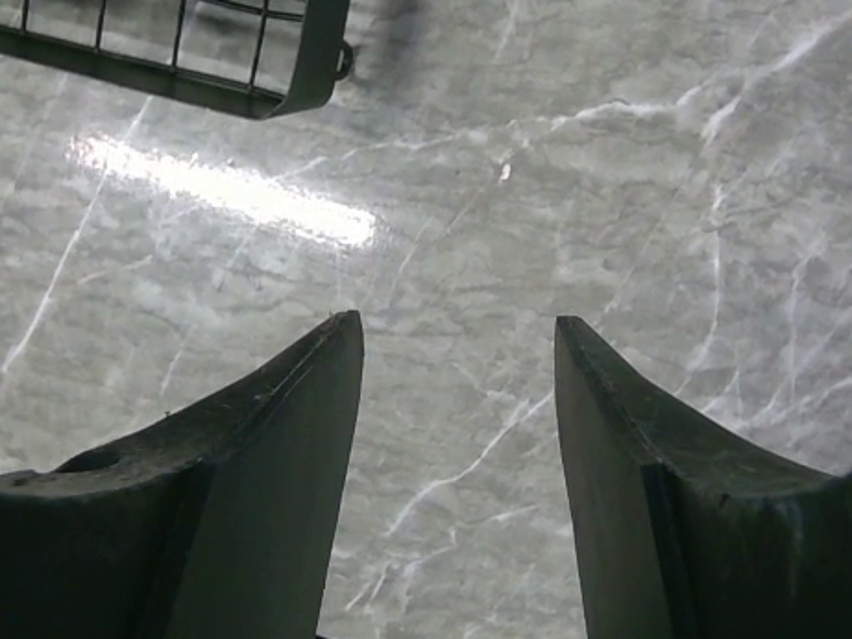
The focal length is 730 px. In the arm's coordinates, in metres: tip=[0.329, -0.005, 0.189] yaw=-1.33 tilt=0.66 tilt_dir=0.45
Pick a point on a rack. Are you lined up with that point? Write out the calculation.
Rack: at (278, 21)
Where the gripper would land if lowered vertically: (538, 190)
Error right in the image ≈ -0.115 m
Error up in the image ≈ 0.073 m
Image right, in the arm's axes = (cos(yaw), sin(yaw)) = (cos(-1.33), sin(-1.33)) = (0.238, -0.971)
Image up, in the arm's axes = (-sin(yaw), cos(yaw)) = (0.971, 0.238)
Move = error right × image right + error up × image up = -0.115 × (0.238, -0.971) + 0.073 × (0.971, 0.238) = (0.044, 0.129) m
New position = tip + move = (0.329, -0.005) + (0.044, 0.129) = (0.373, 0.124) m
Distance to move = √(0.044² + 0.129²) = 0.136 m
Lined up (within 0.02 m)? 0.136 ≥ 0.02, so no
